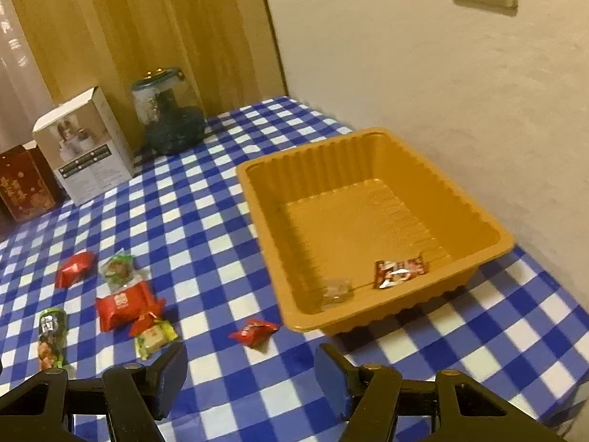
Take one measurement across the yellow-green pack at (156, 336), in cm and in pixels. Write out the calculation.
Real span ≈ 4.8 cm
Edge pixels: (135, 351), (172, 325)
Apparent span = √((172 − 135)² + (351 − 325)²) = 45 px
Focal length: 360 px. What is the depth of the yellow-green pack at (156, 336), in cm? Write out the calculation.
Distance from the camera = focal length × real span / apparent span = 360 × 4.8 / 45 = 38.4 cm
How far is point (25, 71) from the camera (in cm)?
115.3
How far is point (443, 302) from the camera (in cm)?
30.0
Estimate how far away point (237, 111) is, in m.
0.774
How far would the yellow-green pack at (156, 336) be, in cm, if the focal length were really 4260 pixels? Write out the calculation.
Distance from the camera = focal length × real span / apparent span = 4260 × 4.8 / 45 = 454.4 cm
